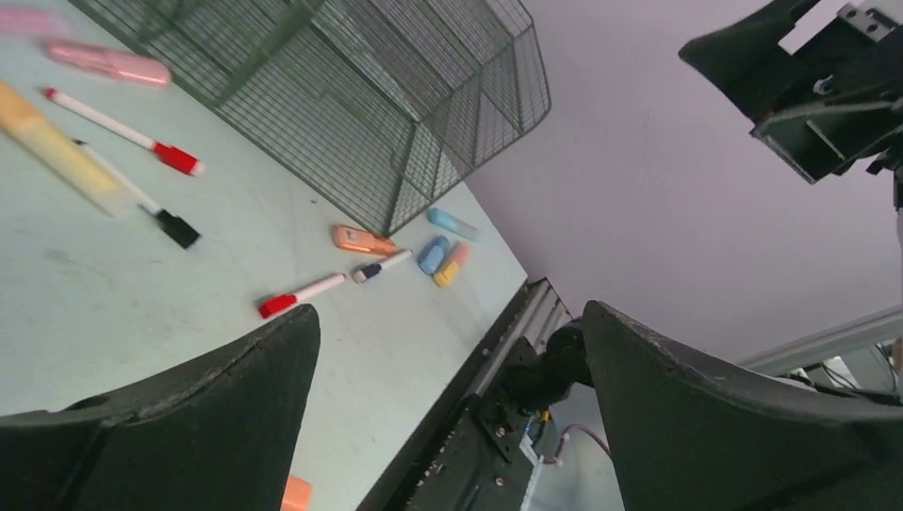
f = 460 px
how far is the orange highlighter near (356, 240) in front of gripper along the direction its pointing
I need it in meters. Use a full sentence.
The approach depth from the fingertips to the orange highlighter near (356, 240) is about 0.250 meters.

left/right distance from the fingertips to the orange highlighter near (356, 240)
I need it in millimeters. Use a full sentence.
The lateral shift required before the jaws line up with the orange highlighter near (356, 240) is 104 millimeters to the left.

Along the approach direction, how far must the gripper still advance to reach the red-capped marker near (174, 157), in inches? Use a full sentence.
Counting only the direction the gripper points, the red-capped marker near (174, 157) is ahead of the jaw tips by 8.9 inches.

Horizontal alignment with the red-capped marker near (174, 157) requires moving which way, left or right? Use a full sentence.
In the photo, the red-capped marker near (174, 157) is found to the left of the gripper.

